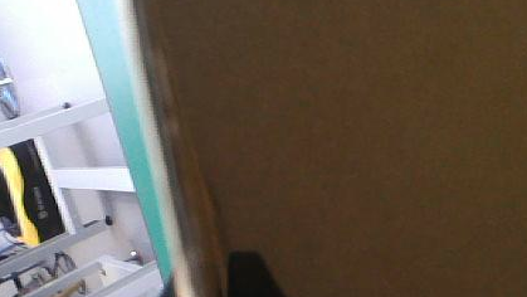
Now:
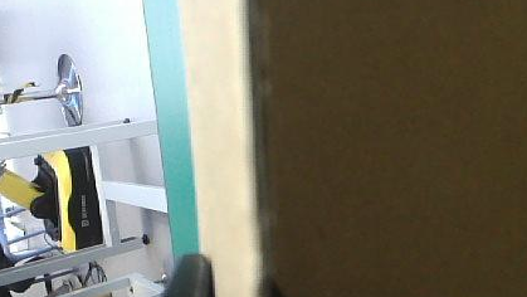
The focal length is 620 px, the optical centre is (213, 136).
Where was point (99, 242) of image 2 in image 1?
[62, 231]
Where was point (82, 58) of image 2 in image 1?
[6, 47]
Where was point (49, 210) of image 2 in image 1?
[3, 208]
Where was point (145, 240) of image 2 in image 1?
[108, 222]
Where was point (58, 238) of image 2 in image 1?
[18, 234]
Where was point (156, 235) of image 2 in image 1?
[118, 215]
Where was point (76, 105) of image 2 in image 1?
[9, 96]
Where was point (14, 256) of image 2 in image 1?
out of view
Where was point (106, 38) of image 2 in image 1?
[29, 22]
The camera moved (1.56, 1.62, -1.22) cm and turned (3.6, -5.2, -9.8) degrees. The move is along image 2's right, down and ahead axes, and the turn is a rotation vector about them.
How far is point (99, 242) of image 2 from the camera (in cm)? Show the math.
In image 1: (62, 231)
Lens distortion: small
Without the rotation = (62, 231) rotated by (-3.6, 5.2, 9.8) degrees = (102, 247)
Parallax in y = 247 - 242 = 5 px, too small to triangulate
Depth ≈ 286.7 cm
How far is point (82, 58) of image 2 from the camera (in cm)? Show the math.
In image 1: (6, 47)
Lens distortion: small
Without the rotation = (6, 47) rotated by (-3.6, 5.2, 9.8) degrees = (82, 60)
Parallax in y = 60 - 58 = 2 px, too small to triangulate
Depth ≈ 320.6 cm
